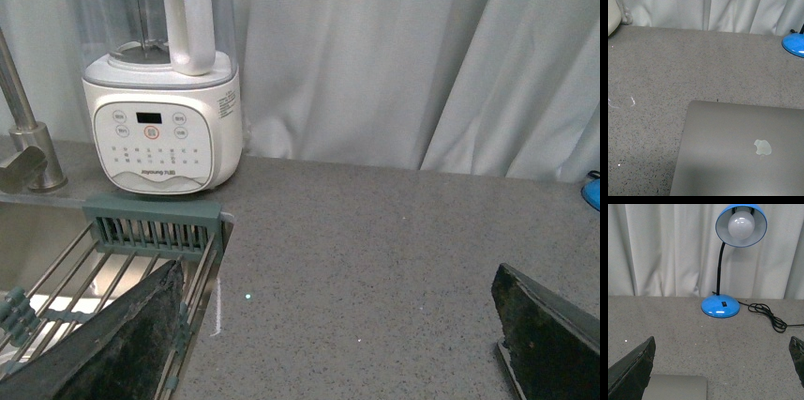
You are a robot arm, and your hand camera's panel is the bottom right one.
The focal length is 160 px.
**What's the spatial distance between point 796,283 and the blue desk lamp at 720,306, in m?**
~0.330 m

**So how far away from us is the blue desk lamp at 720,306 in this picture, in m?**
~0.560 m

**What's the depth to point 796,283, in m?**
~0.644 m

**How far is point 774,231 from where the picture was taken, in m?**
~0.549 m

